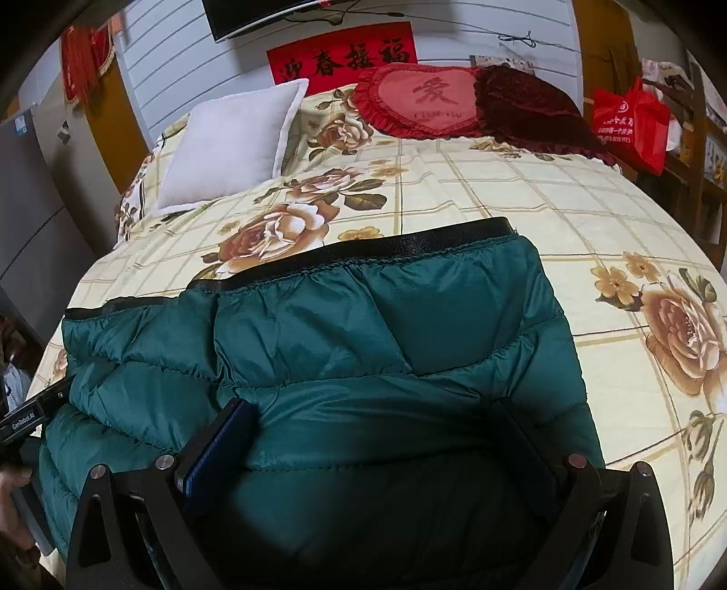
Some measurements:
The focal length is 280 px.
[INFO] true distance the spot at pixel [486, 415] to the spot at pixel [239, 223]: 448 mm
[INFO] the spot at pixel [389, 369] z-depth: 133 mm
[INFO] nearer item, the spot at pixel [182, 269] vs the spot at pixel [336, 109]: the spot at pixel [182, 269]
